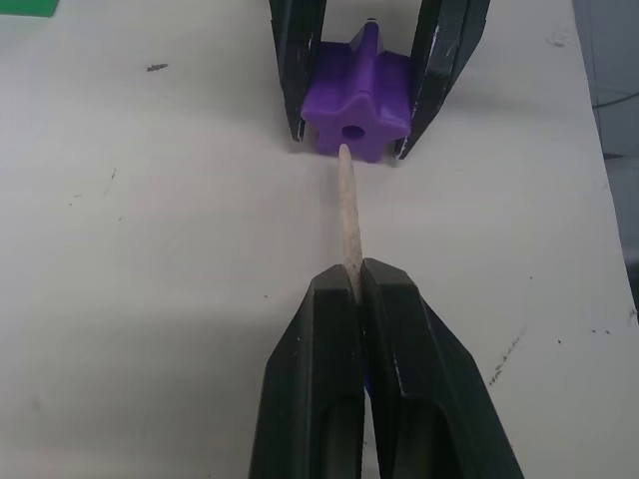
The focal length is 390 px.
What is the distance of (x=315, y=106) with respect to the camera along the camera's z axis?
0.368 feet

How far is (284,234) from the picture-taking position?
0.118 m

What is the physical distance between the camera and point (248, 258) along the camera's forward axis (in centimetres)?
11.5

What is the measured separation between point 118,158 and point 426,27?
0.102 m

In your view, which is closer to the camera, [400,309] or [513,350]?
[400,309]

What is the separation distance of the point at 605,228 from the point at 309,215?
0.319 feet

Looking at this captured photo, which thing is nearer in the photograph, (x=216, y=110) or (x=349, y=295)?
(x=349, y=295)

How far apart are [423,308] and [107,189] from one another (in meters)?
0.104

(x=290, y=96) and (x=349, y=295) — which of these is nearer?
(x=349, y=295)

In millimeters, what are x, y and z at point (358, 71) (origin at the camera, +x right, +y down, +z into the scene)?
(11, -47, 109)

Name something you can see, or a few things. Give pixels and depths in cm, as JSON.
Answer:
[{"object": "purple block", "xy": [357, 105], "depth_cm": 10.7}]

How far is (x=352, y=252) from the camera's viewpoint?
113 mm

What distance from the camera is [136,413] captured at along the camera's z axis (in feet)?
0.324

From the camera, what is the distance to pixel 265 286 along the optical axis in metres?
0.112

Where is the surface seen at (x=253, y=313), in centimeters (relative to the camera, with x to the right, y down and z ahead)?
(-1.8, 2.1, 10.9)

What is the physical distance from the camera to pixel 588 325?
0.375 ft

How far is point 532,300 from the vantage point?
0.116 metres

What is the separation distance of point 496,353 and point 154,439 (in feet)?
0.307
